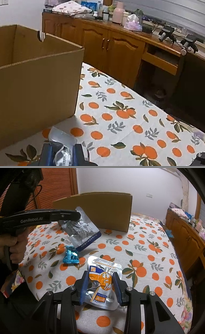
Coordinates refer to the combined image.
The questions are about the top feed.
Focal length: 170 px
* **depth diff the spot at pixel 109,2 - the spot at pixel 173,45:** 55 cm
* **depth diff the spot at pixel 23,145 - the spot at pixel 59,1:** -170 cm
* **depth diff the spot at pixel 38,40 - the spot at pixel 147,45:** -101 cm
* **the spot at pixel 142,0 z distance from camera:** 163 cm
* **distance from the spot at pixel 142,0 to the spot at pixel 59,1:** 102 cm
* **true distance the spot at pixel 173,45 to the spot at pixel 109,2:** 98 cm
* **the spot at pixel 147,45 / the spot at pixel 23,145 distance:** 127 cm
